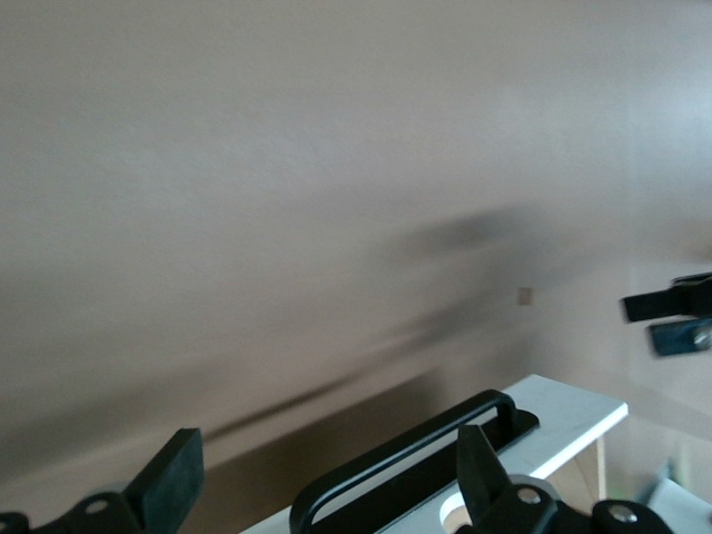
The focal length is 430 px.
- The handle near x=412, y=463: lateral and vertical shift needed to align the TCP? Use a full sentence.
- To line the gripper up with the handle near x=412, y=463, it should move 4.7 cm right and 8.3 cm down.
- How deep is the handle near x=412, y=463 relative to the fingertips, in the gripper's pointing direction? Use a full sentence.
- The forward offset of the handle near x=412, y=463 from the gripper's fingertips along the approach axis is 12.9 cm.
